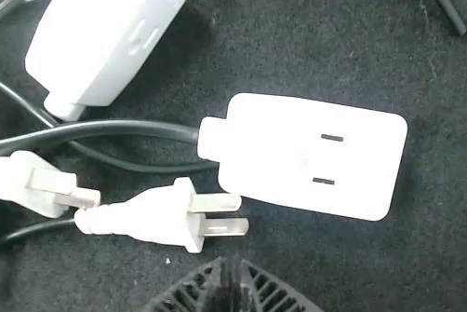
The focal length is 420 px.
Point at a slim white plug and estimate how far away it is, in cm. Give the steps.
Location: (23, 179)
Endpoints: (24, 206), (42, 158)
Apparent size = sqrt((42 - 24)^2 + (206 - 158)^2) = 51 px
Real size ≈ 1.5 cm
Distance from the camera = focal length * real size / apparent size = 420 * 1.5 / 51 = 12.4 cm
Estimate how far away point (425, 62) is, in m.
0.136
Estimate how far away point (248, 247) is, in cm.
13.6
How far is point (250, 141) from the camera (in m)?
0.116
